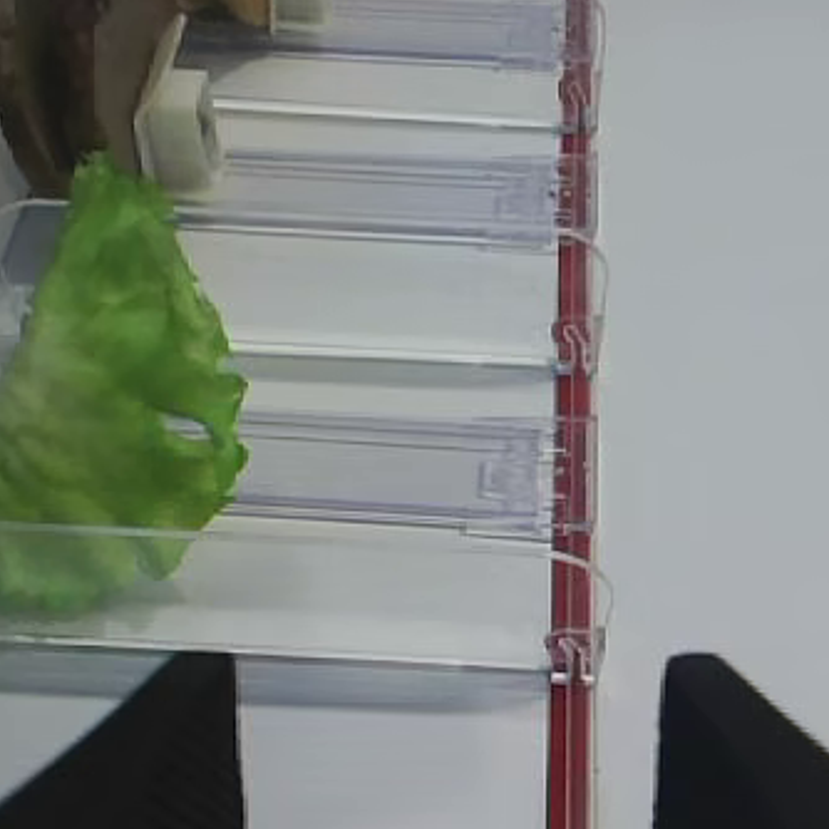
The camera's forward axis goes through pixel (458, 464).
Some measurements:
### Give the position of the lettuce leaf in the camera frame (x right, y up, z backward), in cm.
(-8.8, 1.2, -29.2)

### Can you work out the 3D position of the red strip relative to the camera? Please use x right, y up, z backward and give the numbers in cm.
(2.9, -7.1, -29.9)

